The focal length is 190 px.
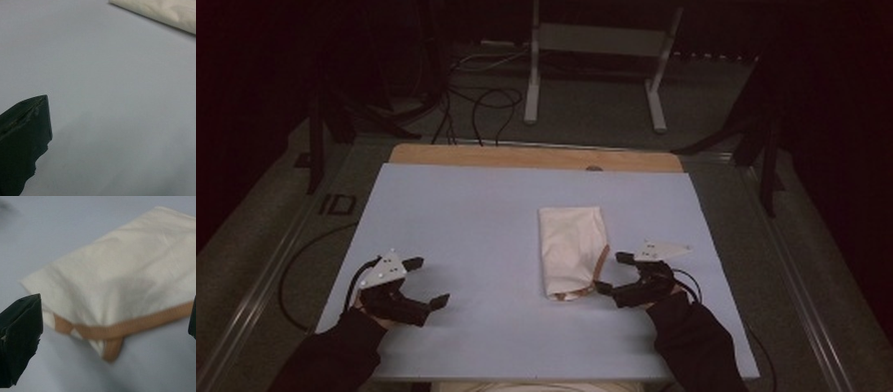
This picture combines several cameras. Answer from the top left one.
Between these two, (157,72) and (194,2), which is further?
(194,2)

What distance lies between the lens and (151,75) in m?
0.203

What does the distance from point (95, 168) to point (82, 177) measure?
0.011 meters

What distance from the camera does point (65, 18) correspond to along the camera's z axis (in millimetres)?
292

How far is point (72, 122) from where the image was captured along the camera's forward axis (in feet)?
0.557

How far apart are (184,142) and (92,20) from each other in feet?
0.714

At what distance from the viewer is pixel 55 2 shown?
32.5 cm

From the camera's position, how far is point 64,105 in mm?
182

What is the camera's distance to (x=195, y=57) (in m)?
0.219

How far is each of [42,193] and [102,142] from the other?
5.3 centimetres

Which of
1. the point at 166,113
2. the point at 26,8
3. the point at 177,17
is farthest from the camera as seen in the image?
the point at 26,8

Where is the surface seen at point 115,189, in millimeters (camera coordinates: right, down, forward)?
(12, 63, 132)

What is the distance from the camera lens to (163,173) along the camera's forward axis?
0.444 feet

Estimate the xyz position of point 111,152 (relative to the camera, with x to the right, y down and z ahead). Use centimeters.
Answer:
(1.1, 4.2, 14.9)

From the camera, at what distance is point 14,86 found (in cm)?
20.2

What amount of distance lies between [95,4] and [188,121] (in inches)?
9.83

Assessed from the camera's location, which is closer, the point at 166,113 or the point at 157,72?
the point at 166,113

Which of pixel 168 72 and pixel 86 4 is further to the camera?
pixel 86 4

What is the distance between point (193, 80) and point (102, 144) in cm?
12.0

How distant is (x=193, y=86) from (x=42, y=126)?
16.4cm

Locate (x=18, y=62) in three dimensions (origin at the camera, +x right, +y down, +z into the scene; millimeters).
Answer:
(-87, -40, 228)

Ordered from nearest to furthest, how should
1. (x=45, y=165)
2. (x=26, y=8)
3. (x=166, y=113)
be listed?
(x=45, y=165) < (x=166, y=113) < (x=26, y=8)

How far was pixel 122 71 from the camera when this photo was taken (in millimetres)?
209
